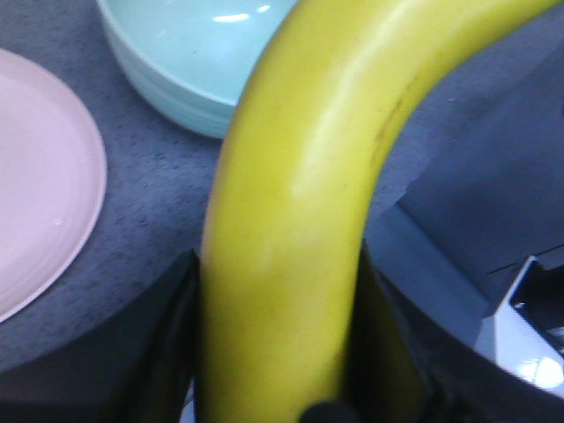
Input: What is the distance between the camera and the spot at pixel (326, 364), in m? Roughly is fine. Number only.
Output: 0.10
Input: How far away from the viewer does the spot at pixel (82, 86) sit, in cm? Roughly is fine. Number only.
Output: 34
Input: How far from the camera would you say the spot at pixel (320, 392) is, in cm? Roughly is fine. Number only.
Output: 10
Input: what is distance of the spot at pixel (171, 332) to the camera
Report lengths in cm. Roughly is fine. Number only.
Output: 9
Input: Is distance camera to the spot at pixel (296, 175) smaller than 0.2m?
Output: yes
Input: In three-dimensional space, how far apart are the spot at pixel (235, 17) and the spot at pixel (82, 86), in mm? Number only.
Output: 147
